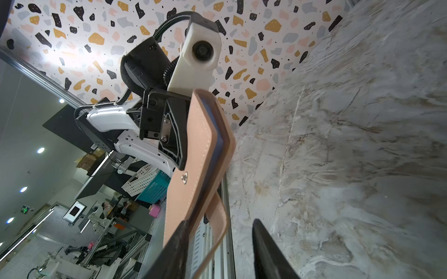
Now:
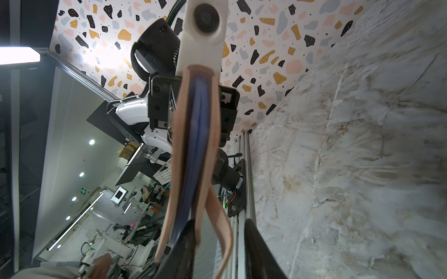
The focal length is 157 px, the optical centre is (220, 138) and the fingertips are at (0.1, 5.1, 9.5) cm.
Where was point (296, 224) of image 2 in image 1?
[265, 223]
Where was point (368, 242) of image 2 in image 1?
[318, 230]
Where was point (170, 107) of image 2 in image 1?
[165, 119]
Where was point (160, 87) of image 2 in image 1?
[156, 101]
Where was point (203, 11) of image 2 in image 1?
[200, 45]
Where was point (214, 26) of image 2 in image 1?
[209, 56]
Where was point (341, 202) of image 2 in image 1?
[299, 201]
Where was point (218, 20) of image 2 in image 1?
[212, 53]
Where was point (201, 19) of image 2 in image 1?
[198, 50]
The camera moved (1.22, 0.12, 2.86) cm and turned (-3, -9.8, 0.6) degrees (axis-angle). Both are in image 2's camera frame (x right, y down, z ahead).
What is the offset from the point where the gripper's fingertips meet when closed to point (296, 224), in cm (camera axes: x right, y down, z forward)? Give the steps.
Match in image 1: (265, 223)
Lens distortion: small
With the camera's turn undone = (265, 223) rotated by (3, 9.8, -0.6) degrees = (295, 217)
Shift in y = 217 − 224 = -7 px, too small to triangulate
Depth ≈ 26.6 cm
Right of the camera ≈ 13.0 cm
Down from the camera ≈ 13.7 cm
Offset = (right, down, depth) − fingertips = (13.0, 13.7, 26.6) − (0.1, 5.1, 9.5) = (12.9, 8.6, 17.1) cm
If I closed now, would that point be between the fingertips? no
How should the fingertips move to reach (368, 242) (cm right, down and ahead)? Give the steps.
Match in image 1: (318, 230)
Lens distortion: small
With the camera's turn undone = (318, 230) rotated by (3, 9.8, -0.6) degrees = (357, 229)
Shift in y = 229 − 242 = -13 px
Pixels from centre = 229 − 138 = 91 px
Depth = (focal length × move down − pixels from centre × move ahead) ÷ shift = (157 × 0.12 − 91 × 2.86) ÷ (-13) = (18.84 − 260.26) ÷ (-13) = -241.42 ÷ (-13) = 18.6 cm
Right of the camera ≈ 17.7 cm
Down from the camera ≈ 11.5 cm
Offset = (right, down, depth) − fingertips = (17.7, 11.5, 18.6) − (0.1, 5.1, 9.5) = (17.6, 6.4, 9.1) cm
If I closed now, would that point be between the fingertips? no
